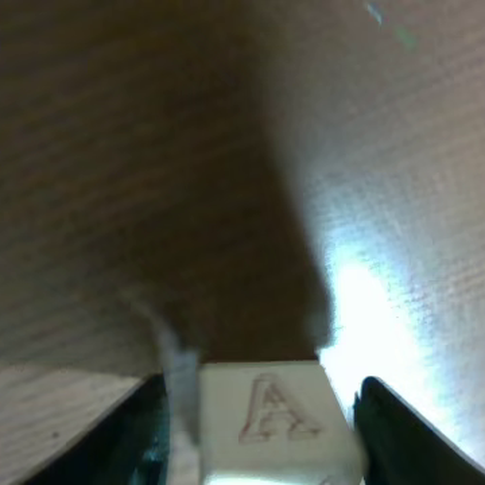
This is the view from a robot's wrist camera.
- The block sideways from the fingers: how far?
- 4 millimetres right
